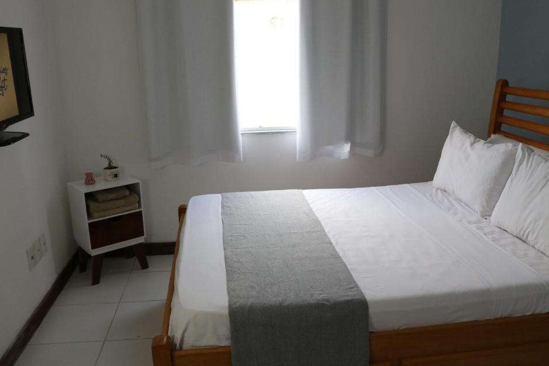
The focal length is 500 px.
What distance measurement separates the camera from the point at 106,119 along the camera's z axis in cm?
346

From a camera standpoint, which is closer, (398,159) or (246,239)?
(246,239)

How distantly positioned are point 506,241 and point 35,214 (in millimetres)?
2539

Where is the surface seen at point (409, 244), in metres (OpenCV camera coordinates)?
(0.64, 0.29, 2.41)

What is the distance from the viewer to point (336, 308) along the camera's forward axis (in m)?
1.90

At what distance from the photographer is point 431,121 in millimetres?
3762

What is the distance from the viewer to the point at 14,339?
2519 mm

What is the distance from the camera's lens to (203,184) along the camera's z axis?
3.68m

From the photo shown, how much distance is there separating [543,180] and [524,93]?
893mm

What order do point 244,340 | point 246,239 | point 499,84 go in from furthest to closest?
point 499,84 > point 246,239 > point 244,340

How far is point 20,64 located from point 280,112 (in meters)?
1.76

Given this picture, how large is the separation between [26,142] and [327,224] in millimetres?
1752

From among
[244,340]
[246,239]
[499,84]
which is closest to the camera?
[244,340]

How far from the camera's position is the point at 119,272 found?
3441mm

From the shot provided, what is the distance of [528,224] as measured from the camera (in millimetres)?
2328

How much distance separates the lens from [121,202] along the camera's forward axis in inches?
128

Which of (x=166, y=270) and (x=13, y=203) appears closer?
(x=13, y=203)

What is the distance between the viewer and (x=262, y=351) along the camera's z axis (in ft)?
6.16

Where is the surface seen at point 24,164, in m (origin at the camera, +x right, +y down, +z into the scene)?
(-1.39, -0.10, 2.76)

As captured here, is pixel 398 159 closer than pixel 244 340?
No

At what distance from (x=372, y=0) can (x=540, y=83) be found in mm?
1204

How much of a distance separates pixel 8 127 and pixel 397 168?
2640 millimetres

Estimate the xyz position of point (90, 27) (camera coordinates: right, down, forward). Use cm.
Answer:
(-123, -104, 331)
